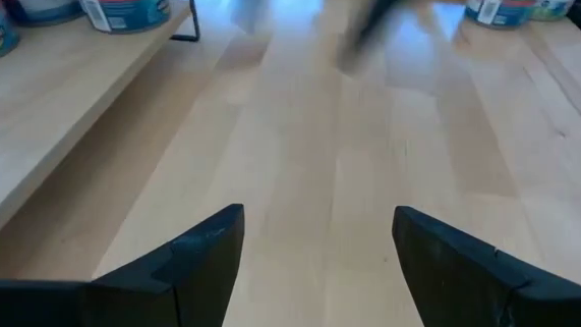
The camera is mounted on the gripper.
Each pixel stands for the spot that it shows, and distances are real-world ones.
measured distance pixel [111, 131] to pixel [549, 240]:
35.0cm
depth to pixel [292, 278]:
20.2cm
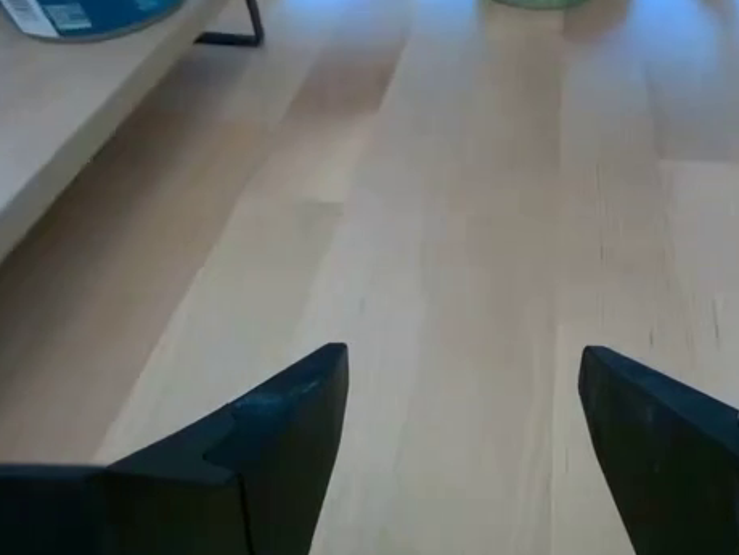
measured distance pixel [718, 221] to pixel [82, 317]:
24.7cm
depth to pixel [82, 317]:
19.7cm
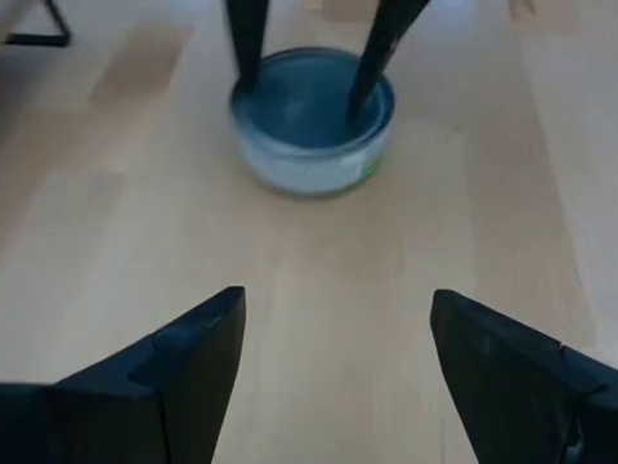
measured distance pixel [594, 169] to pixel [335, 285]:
15.3cm
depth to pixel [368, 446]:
15.4cm
